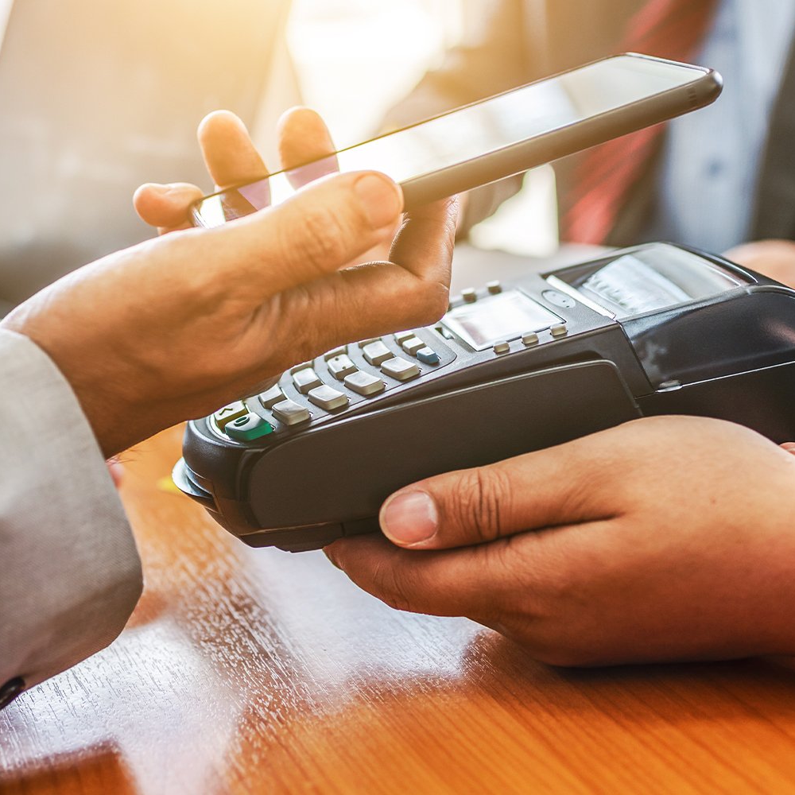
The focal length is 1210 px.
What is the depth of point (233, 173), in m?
0.372
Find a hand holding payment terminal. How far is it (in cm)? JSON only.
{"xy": [512, 386], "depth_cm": 30.6}
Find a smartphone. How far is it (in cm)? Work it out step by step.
Location: (498, 135)
Endpoints: (192, 216), (717, 78)
Size in pixels = √((717 - 192)² + (216 - 78)²) = 543 px
Physical size ≈ 14.3 cm
Depth = focal length × physical size / size in pixels = 1210 × 14.3 / 543 = 31.9 cm
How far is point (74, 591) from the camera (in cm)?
28.2
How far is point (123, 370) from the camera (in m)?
0.300
